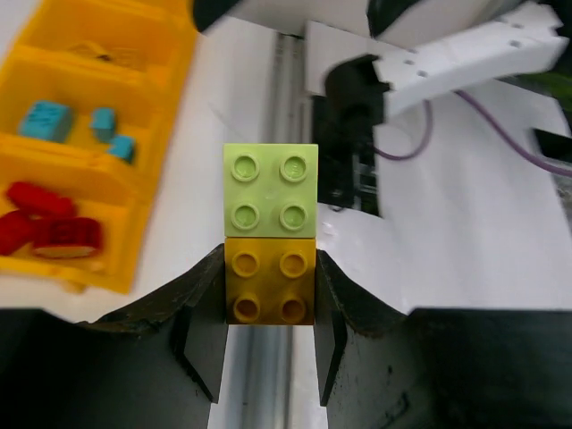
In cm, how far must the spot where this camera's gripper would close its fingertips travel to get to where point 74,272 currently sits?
23.9

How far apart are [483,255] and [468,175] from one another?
0.499 feet

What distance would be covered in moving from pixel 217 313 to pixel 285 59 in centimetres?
60.9

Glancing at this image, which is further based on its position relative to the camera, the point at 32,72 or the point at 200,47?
the point at 200,47

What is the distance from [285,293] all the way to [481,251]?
1.730 feet

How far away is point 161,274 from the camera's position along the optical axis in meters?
0.40

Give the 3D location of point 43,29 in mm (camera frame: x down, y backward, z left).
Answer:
(-228, -423, 295)

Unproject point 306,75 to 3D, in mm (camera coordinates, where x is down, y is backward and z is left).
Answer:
(-245, -603, -35)

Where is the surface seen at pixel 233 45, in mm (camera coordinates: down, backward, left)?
(-296, -599, 90)

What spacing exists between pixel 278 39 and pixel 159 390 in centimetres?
68.7

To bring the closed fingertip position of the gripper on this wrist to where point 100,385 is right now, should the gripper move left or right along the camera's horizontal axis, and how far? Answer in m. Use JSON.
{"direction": "left", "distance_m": 0.021}

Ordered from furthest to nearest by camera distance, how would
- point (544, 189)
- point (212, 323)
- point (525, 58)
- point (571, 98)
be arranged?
point (571, 98), point (544, 189), point (525, 58), point (212, 323)

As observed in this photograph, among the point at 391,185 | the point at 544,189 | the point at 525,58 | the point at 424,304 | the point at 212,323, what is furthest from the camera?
the point at 544,189

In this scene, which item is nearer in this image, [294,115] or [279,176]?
[279,176]

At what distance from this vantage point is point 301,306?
0.12 m

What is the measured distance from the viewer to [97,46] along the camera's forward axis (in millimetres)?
488

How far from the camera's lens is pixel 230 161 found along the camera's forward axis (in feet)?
0.38

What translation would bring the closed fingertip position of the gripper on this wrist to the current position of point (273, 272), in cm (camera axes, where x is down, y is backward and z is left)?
(0.2, 2.8, -0.2)

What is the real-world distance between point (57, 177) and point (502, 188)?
2.244ft

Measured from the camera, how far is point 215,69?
1.844 feet

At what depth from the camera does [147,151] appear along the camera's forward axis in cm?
41.0

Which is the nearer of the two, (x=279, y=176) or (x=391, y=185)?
(x=279, y=176)

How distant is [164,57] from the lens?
0.51m

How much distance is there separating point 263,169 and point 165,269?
0.32m

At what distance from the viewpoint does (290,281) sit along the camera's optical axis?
12.2 centimetres

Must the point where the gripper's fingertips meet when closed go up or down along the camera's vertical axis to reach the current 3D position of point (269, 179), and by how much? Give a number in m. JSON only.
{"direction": "up", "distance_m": 0.029}

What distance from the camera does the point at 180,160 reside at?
1.548 feet
